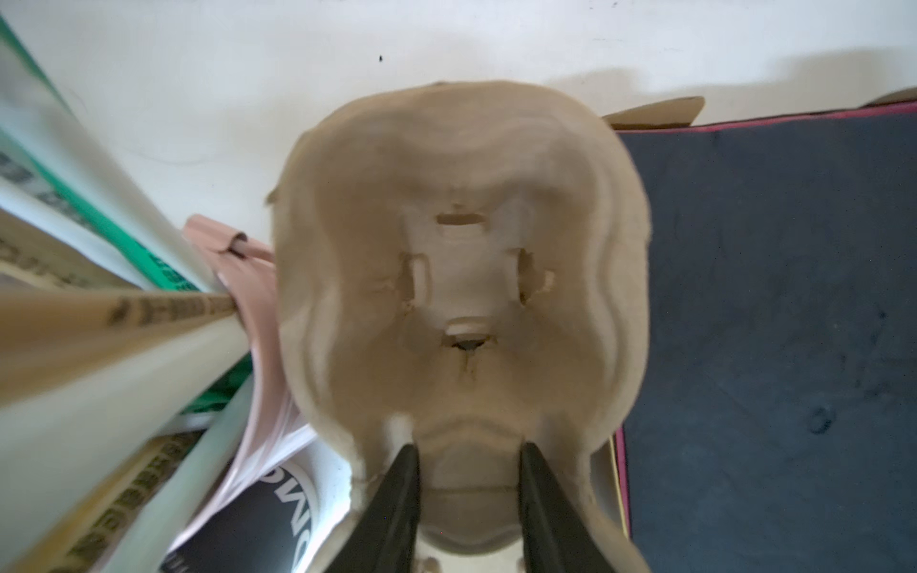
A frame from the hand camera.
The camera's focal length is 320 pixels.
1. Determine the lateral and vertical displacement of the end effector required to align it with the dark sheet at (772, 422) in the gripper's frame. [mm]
The gripper should go 133 mm to the right and 25 mm down.
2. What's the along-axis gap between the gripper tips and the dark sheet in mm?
37 mm ahead.
